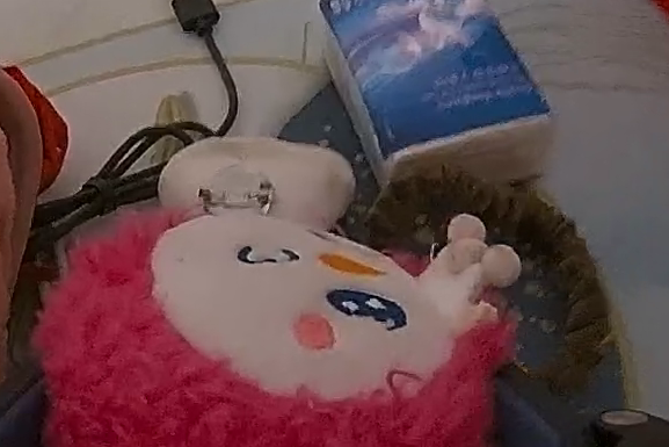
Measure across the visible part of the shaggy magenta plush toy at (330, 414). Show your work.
True size ≈ 6.7 cm
Opposite edges: (47, 406), (494, 419)
Apparent size = √((494 − 47)² + (419 − 406)²) = 447 px
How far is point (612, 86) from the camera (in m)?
0.28
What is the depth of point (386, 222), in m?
0.23
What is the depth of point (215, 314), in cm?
12.8
